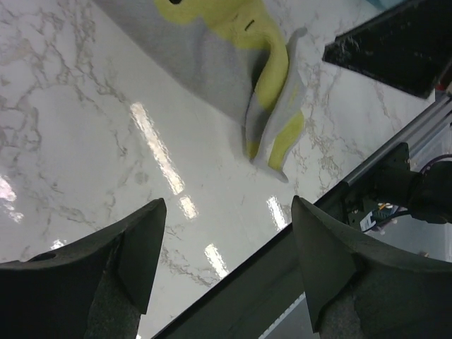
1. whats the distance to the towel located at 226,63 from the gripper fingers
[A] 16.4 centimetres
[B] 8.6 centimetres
[A] 16.4 centimetres
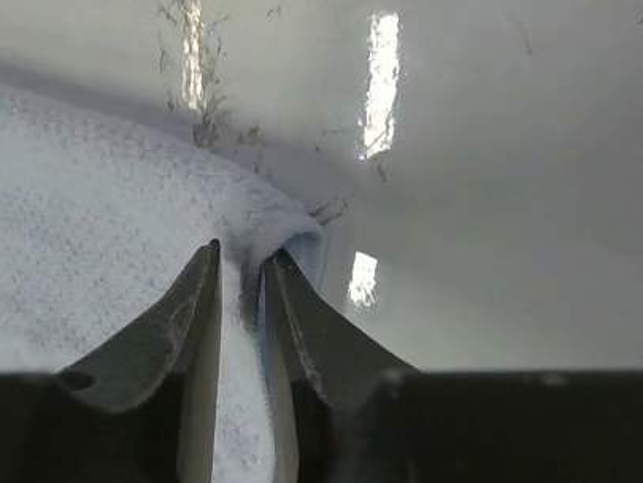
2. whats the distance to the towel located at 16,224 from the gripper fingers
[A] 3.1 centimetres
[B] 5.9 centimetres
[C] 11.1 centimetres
[C] 11.1 centimetres
